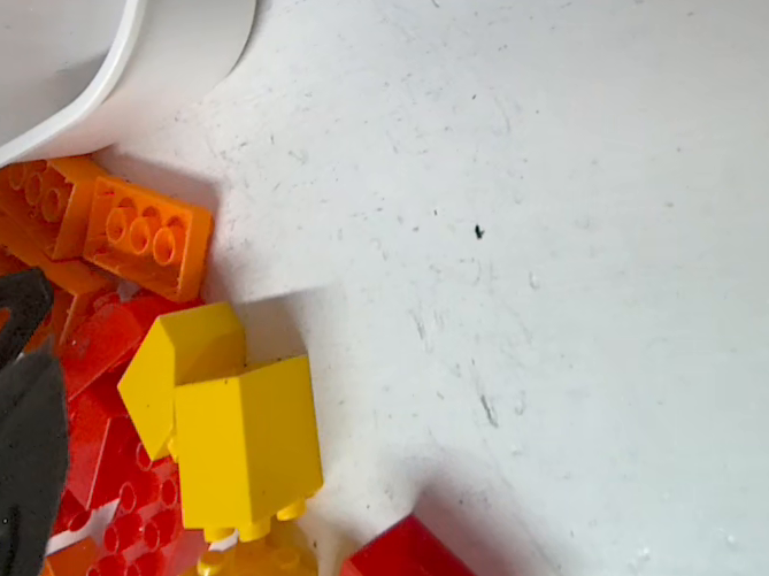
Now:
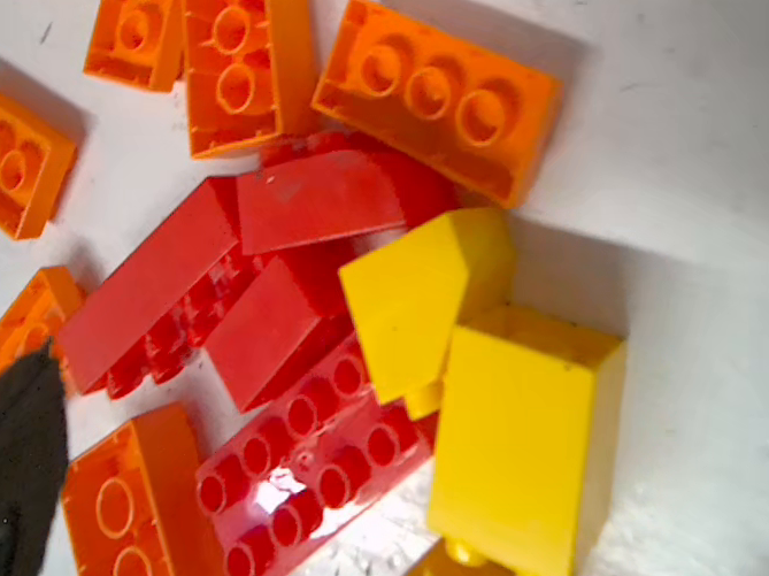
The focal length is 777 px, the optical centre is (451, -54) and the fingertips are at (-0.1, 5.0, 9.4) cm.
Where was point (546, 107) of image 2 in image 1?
[200, 224]
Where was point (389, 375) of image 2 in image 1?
[151, 439]
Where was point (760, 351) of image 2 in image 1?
[369, 324]
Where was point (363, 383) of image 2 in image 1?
[146, 454]
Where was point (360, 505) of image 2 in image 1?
[175, 540]
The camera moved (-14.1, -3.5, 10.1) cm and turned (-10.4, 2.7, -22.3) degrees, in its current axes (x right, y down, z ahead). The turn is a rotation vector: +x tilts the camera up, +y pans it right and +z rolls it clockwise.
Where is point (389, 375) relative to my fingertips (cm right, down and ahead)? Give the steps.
In image 1: (151, 439)
Lens distortion: small
Corrected for the turn = (151, 439) rotated by (10.4, -2.7, 22.3) degrees = (3, 128)
Shift in x = 3 − 389 = -386 px
Pixels from centre = 3 − 451 = -448 px
Depth = (focal length × move right − pixels from centre × move ahead) ÷ shift = (777 × (-14.1) − (-448) × 10.1) ÷ (-386) = (-10955.7 − (-4524.8)) ÷ (-386) = -6430.9 ÷ (-386) = 16.7 cm
Right of the camera ≈ -1.3 cm
Down from the camera ≈ 8.6 cm
Offset = (right, down, depth) − fingertips = (-1.3, 8.6, 16.7) − (-0.1, 5.0, 9.4) = (-1.2, 3.6, 7.3) cm
Between the fingers? no
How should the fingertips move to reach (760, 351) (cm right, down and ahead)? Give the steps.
In image 1: (369, 324)
Lens distortion: small
Corrected for the turn = (369, 324) rotated by (10.4, -2.7, 22.3) degrees = (235, 107)
Shift in x = 235 − 760 = -525 px
Pixels from centre = 235 − 451 = -216 px
Depth = (focal length × move right − pixels from centre × move ahead) ÷ shift = (777 × (-14.1) − (-216) × 10.1) ÷ (-525) = (-10955.7 − (-2181.6)) ÷ (-525) = -8774.1 ÷ (-525) = 16.7 cm
Right of the camera ≈ 6.7 cm
Down from the camera ≈ 8.2 cm
Offset = (right, down, depth) − fingertips = (6.7, 8.2, 16.7) − (-0.1, 5.0, 9.4) = (6.8, 3.2, 7.3) cm
Between the fingers? no
